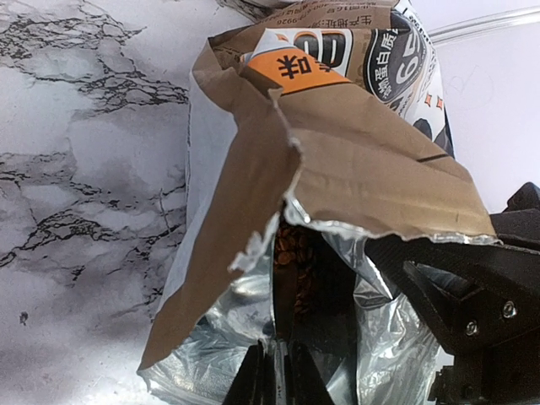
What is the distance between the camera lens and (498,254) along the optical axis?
0.256 ft

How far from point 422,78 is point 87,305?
0.24 meters

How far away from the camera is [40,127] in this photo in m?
0.09

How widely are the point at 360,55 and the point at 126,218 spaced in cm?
13.1

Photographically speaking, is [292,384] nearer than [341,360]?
Yes

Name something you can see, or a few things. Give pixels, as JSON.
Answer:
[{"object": "dark scoop", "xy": [284, 304]}]

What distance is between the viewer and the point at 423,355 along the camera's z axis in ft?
0.40

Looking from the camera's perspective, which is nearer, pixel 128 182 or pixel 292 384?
pixel 292 384

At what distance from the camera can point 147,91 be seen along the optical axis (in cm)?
13.5

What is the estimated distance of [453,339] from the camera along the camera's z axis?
0.327ft

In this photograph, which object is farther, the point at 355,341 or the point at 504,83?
the point at 504,83

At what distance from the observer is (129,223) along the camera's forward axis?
0.403ft

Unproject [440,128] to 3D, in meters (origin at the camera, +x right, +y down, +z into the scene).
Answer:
(0.160, -0.077, 0.237)

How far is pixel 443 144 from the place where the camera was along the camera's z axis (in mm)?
248

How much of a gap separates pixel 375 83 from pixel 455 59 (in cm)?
67.5

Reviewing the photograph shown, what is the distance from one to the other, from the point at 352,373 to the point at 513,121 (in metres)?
0.69

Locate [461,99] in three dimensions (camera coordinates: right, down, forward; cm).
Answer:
(45.7, -26.5, 56.1)

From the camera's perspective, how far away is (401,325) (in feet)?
0.39
